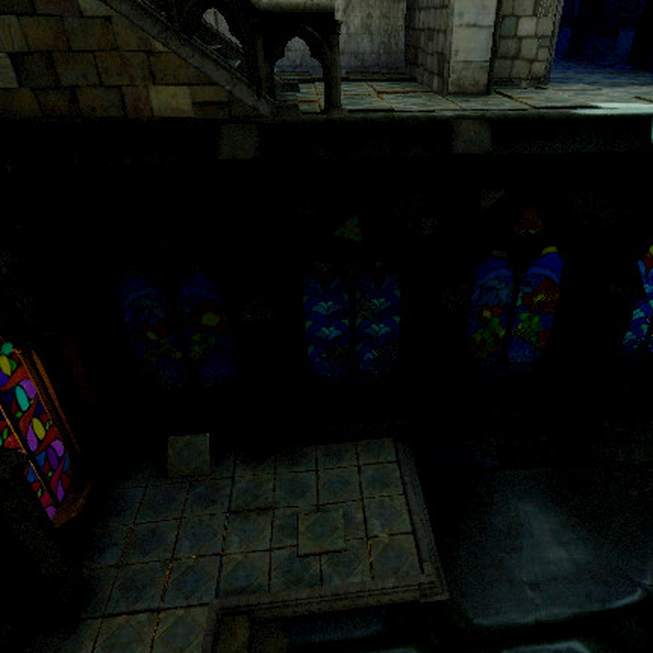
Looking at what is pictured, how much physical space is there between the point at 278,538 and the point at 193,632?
1.78 metres

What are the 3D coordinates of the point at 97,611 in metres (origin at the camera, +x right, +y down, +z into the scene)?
(-3.33, 4.24, 7.50)

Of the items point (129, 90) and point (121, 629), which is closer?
point (129, 90)

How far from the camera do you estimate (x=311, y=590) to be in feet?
24.3

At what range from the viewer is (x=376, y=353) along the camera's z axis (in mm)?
23494

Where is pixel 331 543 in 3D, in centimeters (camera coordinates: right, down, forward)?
(12, 361, 802)

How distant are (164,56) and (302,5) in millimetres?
1846

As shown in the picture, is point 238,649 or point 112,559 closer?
point 238,649

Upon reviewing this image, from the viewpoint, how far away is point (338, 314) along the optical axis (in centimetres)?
2191

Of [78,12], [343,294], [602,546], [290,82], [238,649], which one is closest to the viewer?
[78,12]

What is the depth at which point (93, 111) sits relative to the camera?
22.1 feet

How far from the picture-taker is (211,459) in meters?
9.85

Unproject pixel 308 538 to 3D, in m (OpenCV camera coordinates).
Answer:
(-0.26, 3.57, 8.12)

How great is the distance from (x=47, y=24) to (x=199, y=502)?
7.42m

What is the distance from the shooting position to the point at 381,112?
7.00 m

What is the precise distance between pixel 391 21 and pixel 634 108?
613cm

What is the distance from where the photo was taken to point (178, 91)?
21.7 ft

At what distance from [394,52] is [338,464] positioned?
9290 millimetres

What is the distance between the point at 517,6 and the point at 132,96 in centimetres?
682

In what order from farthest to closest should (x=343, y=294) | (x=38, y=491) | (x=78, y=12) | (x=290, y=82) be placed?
(x=343, y=294) → (x=38, y=491) → (x=290, y=82) → (x=78, y=12)

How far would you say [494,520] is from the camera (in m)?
8.50

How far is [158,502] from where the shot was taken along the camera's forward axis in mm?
9114
